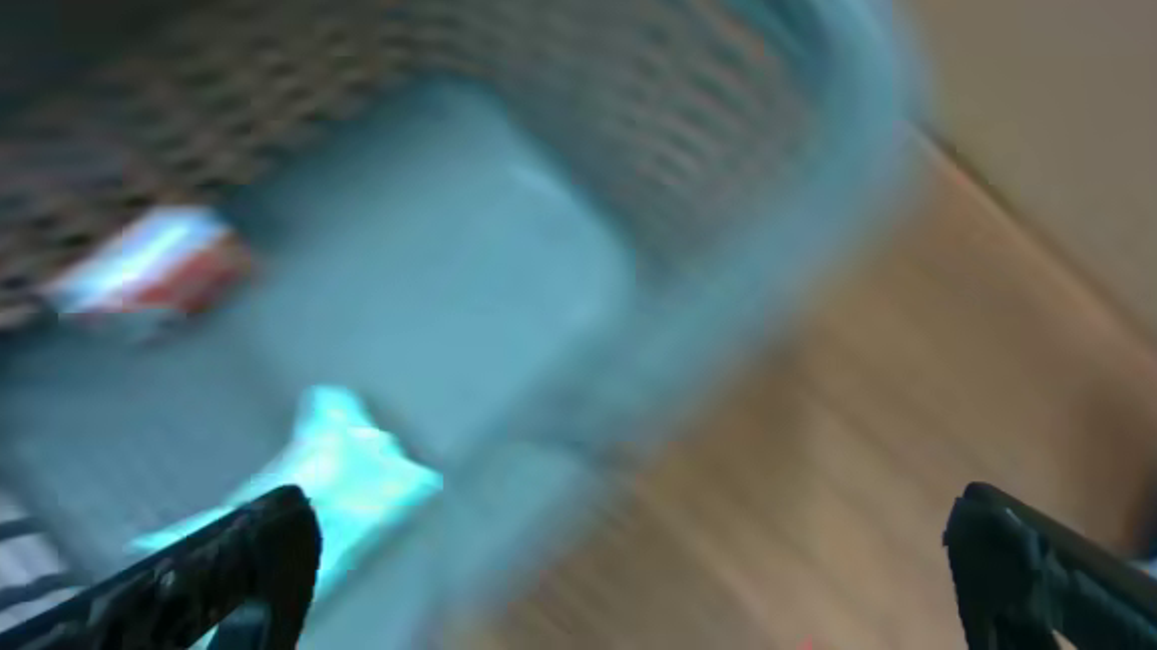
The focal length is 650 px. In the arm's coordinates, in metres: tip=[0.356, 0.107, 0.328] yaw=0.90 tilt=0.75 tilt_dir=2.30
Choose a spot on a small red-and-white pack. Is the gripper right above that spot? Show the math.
Small red-and-white pack: at (143, 263)
Where the gripper would land: (550, 488)
Offset right in the picture ≈ -0.231 m
Offset up in the picture ≈ 0.117 m
Picture right, in the arm's axes = (cos(yaw), sin(yaw)) = (cos(0.90), sin(0.90)) = (0.622, 0.783)
Picture up, in the arm's axes = (-sin(yaw), cos(yaw)) = (-0.783, 0.622)
Move = offset right · picture right + offset up · picture up = -0.231 · (0.622, 0.783) + 0.117 · (-0.783, 0.622) = (-0.235, -0.108) m
Target = tip + move = (0.356, 0.107) + (-0.235, -0.108) = (0.121, -0.001) m
Distance to move = √((-0.235)² + (-0.108)²) = 0.259 m
Lined up (within 0.02 m)? 0.259 ≥ 0.02, so no
